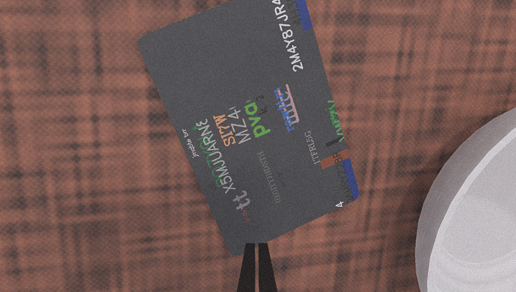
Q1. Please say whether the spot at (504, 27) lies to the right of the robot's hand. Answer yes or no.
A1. Yes.

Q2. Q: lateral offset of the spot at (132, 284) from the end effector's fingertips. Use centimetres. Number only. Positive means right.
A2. -4.4

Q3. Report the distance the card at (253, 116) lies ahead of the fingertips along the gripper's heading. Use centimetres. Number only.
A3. 5.5

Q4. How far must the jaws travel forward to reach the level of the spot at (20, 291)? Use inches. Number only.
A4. 0.9

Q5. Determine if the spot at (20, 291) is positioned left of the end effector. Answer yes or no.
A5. Yes.

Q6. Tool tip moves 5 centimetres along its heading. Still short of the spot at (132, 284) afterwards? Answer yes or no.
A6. No.

